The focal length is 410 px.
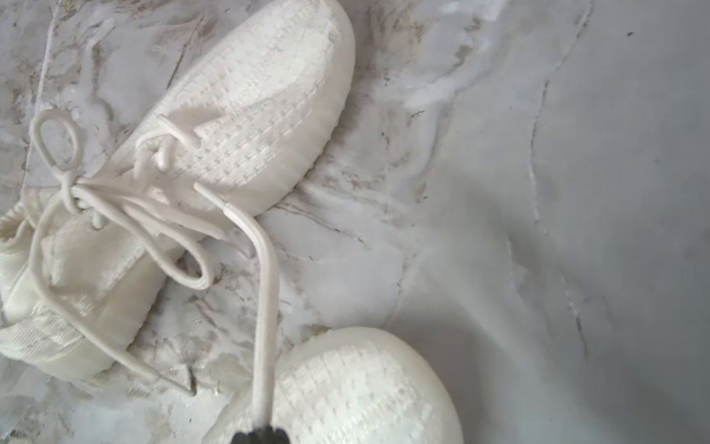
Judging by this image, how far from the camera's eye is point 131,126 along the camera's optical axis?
9.72 inches

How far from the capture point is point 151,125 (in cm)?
19.5

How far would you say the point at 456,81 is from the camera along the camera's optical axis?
200 millimetres

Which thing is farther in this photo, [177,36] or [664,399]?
[177,36]

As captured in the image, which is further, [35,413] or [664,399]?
[35,413]

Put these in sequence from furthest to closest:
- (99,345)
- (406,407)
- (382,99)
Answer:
(382,99) → (99,345) → (406,407)

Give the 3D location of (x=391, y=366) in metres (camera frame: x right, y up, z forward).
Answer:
(0.011, -0.047, 0.151)

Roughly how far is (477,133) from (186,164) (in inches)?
5.09

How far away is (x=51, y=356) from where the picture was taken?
175mm

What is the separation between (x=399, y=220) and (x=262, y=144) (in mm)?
70

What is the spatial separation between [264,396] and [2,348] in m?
0.15

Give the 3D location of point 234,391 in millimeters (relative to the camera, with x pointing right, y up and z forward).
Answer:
(-60, -77, 193)

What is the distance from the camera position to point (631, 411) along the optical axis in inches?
6.36

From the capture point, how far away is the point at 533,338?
0.563 feet

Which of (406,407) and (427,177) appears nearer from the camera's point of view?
(406,407)

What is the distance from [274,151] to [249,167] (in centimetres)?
1.4

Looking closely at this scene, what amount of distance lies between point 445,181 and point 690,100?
8.4 centimetres

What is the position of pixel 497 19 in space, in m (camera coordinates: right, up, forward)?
(0.060, 0.084, 0.201)

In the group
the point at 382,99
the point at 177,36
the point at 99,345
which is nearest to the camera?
the point at 99,345

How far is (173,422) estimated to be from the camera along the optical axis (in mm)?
197

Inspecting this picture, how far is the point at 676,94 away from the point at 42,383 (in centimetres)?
34.2

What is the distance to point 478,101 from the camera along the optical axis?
19.5 cm

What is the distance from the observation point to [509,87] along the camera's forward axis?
0.19 meters
